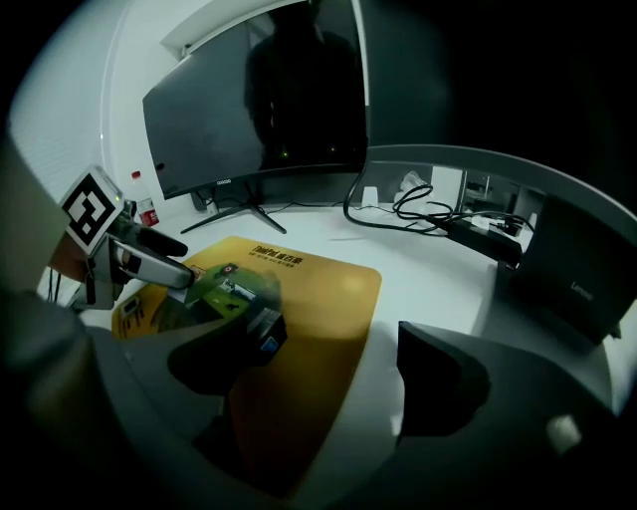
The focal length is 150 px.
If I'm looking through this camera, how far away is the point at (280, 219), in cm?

33.9 cm

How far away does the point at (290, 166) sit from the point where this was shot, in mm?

259 mm

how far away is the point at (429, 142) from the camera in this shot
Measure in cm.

9.0 cm

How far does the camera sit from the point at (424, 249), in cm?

19.3 cm

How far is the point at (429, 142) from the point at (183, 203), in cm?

77.0 cm

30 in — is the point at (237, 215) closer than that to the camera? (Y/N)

Y

